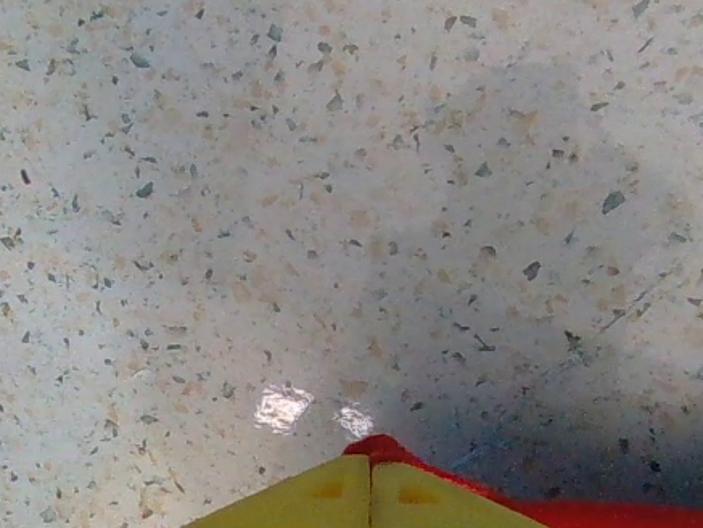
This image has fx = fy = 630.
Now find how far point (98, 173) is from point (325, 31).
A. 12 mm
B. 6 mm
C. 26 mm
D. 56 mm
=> D. 56 mm
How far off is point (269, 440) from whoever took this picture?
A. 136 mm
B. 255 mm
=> A. 136 mm
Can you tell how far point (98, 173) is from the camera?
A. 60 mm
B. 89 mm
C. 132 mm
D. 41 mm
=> C. 132 mm
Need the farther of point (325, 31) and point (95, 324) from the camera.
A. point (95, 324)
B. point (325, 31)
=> A. point (95, 324)
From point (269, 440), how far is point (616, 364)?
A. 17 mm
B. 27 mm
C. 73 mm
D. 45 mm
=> C. 73 mm
